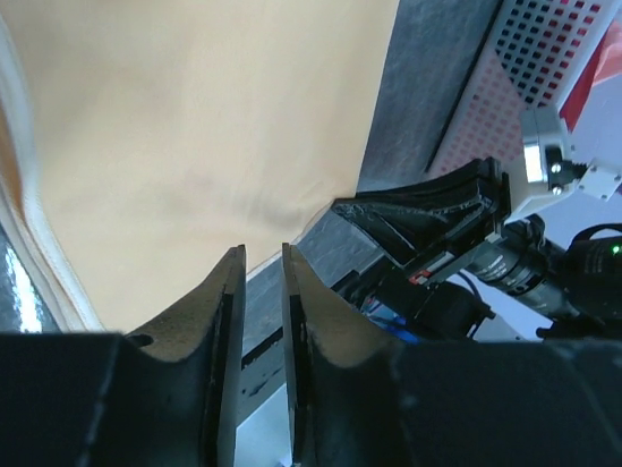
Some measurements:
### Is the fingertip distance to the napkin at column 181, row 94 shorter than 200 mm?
yep

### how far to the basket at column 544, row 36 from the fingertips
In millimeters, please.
437 mm

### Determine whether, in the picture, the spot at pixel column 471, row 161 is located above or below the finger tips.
above

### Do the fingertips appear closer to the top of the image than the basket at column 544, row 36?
nope

